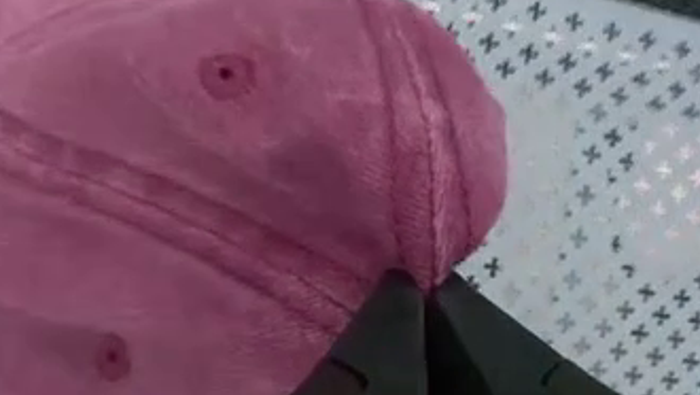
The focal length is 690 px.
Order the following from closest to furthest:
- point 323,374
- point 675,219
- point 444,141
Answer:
point 323,374, point 444,141, point 675,219

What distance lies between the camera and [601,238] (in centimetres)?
25.6

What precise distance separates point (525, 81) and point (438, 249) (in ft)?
0.52

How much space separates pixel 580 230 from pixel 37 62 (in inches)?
7.72

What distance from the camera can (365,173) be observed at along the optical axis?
0.11 m

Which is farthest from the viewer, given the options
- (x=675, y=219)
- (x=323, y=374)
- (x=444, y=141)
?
(x=675, y=219)

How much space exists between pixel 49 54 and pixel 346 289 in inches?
2.72

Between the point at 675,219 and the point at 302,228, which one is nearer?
the point at 302,228

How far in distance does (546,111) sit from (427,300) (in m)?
0.17

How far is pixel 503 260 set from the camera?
0.813 feet

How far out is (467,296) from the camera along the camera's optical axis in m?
0.09

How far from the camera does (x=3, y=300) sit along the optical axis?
127mm

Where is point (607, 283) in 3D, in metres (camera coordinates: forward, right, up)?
(0.257, 0.097, -0.032)

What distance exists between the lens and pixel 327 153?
0.11 metres

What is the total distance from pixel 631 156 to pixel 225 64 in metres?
0.19

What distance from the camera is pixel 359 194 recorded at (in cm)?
10.9

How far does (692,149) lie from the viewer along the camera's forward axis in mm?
265

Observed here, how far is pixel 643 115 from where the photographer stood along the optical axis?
259 millimetres

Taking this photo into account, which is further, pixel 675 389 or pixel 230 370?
pixel 675 389

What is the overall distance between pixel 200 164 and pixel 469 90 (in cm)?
4.8

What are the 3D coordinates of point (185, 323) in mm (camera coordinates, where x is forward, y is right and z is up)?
(121, -29, -22)

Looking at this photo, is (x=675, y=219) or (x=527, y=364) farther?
(x=675, y=219)

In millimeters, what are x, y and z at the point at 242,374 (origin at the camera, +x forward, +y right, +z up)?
(119, -18, -30)
